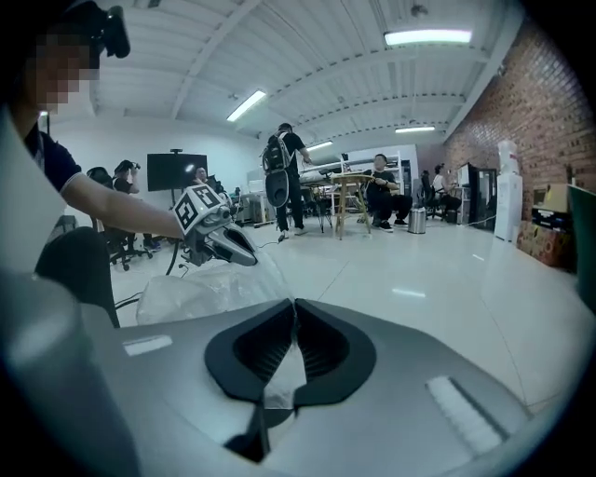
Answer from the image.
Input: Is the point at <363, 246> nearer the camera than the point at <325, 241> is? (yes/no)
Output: yes
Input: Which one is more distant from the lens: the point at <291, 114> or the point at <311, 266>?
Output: point at <291, 114>
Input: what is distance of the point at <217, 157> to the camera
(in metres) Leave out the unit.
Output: 3.16
